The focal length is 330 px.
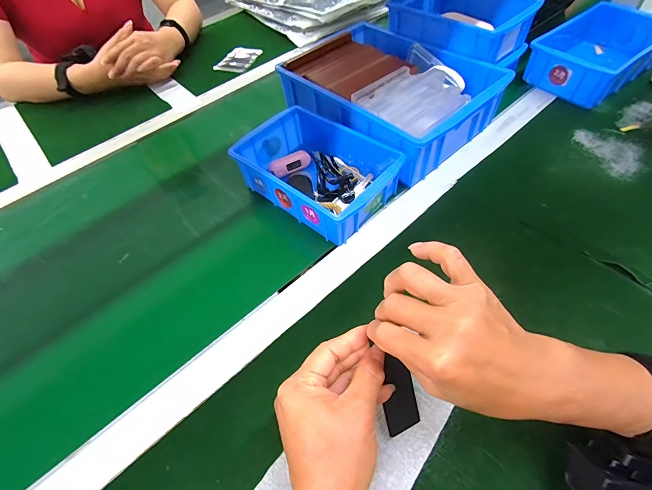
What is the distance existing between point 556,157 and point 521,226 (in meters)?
0.15

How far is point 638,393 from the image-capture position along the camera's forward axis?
0.687 feet

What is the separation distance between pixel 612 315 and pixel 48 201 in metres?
0.72

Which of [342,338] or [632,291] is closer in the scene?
[342,338]

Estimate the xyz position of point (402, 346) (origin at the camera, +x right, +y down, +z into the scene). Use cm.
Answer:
(4.9, 6.5, 21.0)

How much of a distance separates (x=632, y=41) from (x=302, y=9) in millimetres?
615

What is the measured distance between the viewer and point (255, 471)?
276 mm

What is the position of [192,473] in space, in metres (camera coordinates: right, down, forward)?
(-0.113, 0.192, 0.278)

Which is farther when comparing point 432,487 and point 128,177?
point 128,177

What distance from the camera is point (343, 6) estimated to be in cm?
70.5

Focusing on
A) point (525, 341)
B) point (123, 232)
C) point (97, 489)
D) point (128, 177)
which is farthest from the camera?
point (128, 177)

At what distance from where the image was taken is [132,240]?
0.44 meters

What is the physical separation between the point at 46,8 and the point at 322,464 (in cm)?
98.0

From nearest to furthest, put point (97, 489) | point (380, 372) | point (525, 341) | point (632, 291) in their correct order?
point (525, 341), point (380, 372), point (97, 489), point (632, 291)

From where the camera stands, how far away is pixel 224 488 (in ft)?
0.88

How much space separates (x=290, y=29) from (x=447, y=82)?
0.42m

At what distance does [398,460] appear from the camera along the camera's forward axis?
272 millimetres

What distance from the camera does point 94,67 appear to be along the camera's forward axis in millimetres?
595

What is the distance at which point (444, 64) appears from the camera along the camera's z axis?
49.2 cm

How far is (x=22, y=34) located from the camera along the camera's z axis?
0.69 metres

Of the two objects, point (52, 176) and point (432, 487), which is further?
point (52, 176)

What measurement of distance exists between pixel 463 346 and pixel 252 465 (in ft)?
0.69

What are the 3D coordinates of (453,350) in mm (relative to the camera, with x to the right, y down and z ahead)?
(75, 61, 193)
